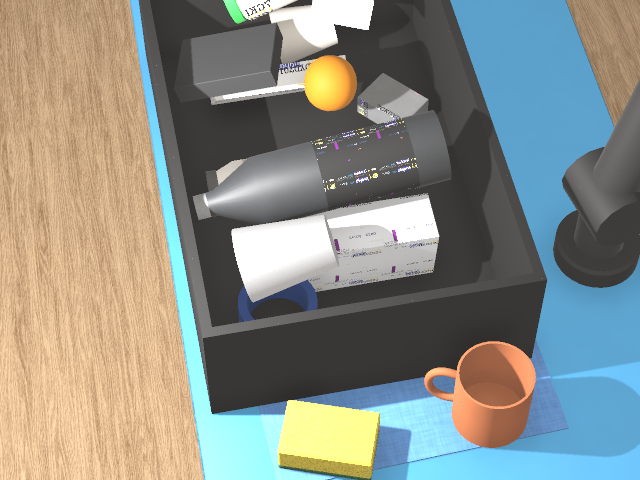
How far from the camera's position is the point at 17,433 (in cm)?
258.7

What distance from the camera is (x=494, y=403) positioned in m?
1.902

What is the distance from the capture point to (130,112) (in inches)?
117.99

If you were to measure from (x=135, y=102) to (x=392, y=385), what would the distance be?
125.6 centimetres

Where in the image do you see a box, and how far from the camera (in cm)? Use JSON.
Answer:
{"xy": [380, 241], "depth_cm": 193.1}

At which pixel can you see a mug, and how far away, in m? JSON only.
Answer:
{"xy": [490, 385], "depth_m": 1.917}

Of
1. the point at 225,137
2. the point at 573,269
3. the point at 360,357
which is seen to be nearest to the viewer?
the point at 360,357

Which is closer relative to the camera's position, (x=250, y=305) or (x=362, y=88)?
(x=250, y=305)

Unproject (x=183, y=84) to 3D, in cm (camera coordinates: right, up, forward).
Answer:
(-17.8, 20.3, 205.2)

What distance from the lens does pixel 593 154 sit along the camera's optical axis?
192.7cm

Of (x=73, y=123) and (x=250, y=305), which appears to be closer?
(x=250, y=305)

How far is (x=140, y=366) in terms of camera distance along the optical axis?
2663 millimetres

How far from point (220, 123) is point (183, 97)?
0.112m

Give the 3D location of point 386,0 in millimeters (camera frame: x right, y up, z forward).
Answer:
(95, 340, 2238)

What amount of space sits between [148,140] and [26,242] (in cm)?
31.2

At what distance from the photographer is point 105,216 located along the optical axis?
2851 mm

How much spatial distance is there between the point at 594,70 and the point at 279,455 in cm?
147.6

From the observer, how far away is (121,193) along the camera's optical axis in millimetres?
2882

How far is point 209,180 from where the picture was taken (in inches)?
81.13
